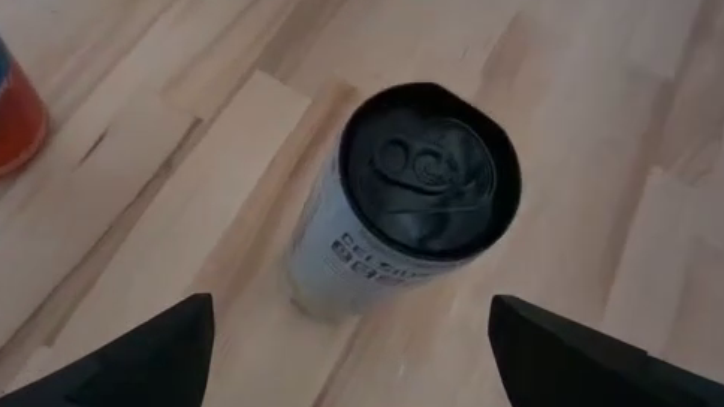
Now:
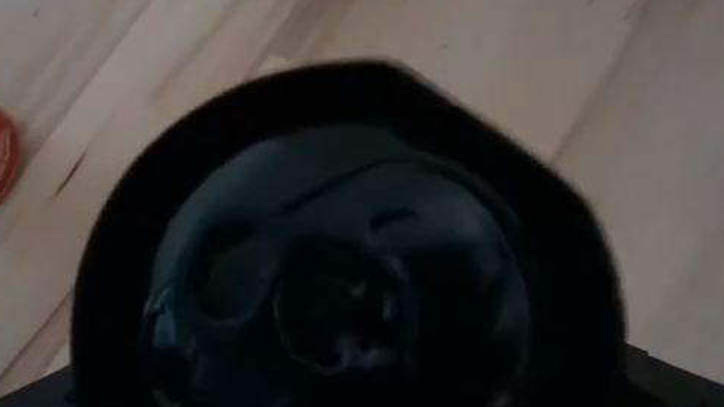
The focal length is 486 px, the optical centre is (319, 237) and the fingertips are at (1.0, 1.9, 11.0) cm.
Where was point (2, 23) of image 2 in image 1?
[22, 20]
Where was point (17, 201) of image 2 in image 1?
[40, 170]
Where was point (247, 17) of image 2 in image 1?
[237, 40]
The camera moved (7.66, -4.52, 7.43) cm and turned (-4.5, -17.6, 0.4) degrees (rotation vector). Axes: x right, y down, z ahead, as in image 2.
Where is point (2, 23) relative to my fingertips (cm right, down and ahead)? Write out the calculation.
Match in image 1: (22, 20)
Lens distortion: small
With the camera's turn undone = (22, 20) rotated by (4.5, 17.6, -0.4) degrees = (191, 5)
Shift in x = 191 - 2 = 189 px
Pixels from centre = 191 - 319 = -128 px
Depth = (focal length × move right - pixels from centre × move ahead) / shift = (486 × 7.66 - (-128) × 7.43) / 189 = (3722.76 - (-951.04)) / 189 = 4673.8 / 189 = 24.7 cm
Right of the camera ≈ -16.3 cm
Down from the camera ≈ -11.0 cm
From the fingertips = (right, down, depth) - fingertips = (-16.3, -11.0, 24.7) - (1.0, 1.9, 11.0) = (-17.3, -12.9, 13.7) cm
Would closing now pinch that exact spot? no
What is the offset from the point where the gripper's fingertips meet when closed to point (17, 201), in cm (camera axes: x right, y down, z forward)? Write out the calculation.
Match in image 1: (40, 170)
Lens distortion: small
With the camera's turn undone = (40, 170) rotated by (4.5, 17.6, -0.4) degrees = (211, 142)
Shift in x = 211 - 17 = 194 px
Pixels from centre = 211 - 319 = -108 px
Depth = (focal length × move right - pixels from centre × move ahead) / shift = (486 × 7.66 - (-108) × 7.43) / 194 = (3722.76 - (-802.44)) / 194 = 4525.2 / 194 = 23.3 cm
Right of the camera = (x - centre x) × depth / focal length = (17 - 319) × 23.3 / 486 = -14.5 cm
Down from the camera = (y - centre y) × depth / focal length = (201 - 237) × 23.3 / 486 = -1.7 cm
From the fingertips = (right, down, depth) - fingertips = (-14.5, -1.7, 23.3) - (1.0, 1.9, 11.0) = (-15.5, -3.6, 12.3) cm
Would closing now pinch that exact spot? no
